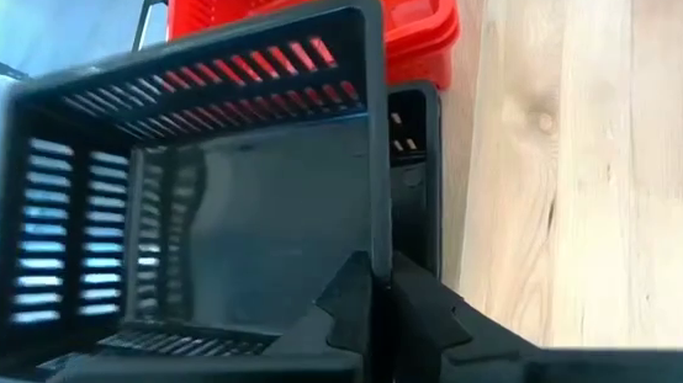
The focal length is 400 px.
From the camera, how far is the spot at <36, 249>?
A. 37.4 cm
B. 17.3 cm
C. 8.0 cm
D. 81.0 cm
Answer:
B. 17.3 cm
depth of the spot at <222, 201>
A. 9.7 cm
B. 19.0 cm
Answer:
B. 19.0 cm
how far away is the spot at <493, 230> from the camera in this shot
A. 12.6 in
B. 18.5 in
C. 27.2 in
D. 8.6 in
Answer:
A. 12.6 in
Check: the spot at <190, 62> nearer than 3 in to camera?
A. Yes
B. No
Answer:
B. No
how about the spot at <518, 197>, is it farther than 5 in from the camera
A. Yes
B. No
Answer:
A. Yes
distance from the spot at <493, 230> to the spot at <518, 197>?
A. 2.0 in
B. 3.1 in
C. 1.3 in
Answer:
C. 1.3 in
